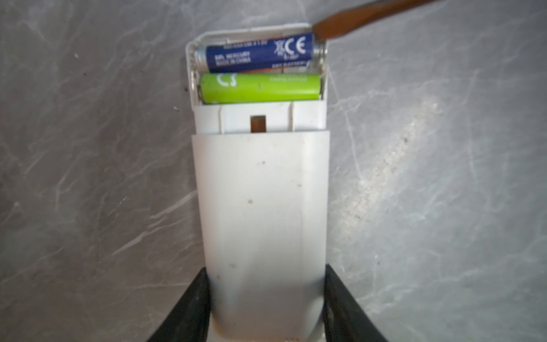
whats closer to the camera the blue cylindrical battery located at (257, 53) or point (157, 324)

the blue cylindrical battery located at (257, 53)

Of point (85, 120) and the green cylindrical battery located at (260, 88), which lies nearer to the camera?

the green cylindrical battery located at (260, 88)

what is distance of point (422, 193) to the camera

0.084 m

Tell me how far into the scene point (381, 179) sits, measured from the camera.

0.085 m

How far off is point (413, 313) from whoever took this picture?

0.100 m

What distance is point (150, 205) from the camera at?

0.105 m

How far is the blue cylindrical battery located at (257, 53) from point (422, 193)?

0.088 m

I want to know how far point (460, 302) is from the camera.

0.095 m

